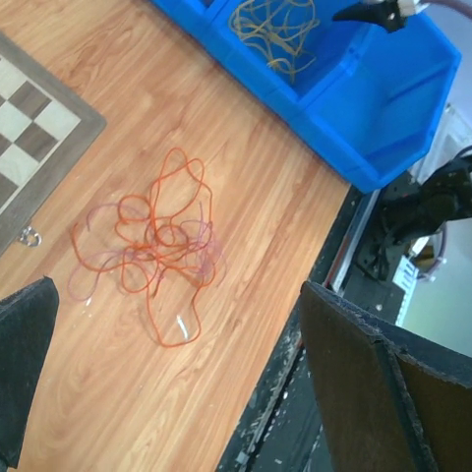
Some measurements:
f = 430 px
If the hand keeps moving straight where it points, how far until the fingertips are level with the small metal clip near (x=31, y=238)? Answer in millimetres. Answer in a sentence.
Depth-wise, along the approach, the small metal clip near (x=31, y=238) lies in front of the fingers by 179 millimetres.
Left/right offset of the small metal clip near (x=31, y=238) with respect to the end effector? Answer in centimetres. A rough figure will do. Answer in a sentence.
With respect to the gripper tips, the lateral displacement of the small metal clip near (x=31, y=238) is 14 centimetres to the left.
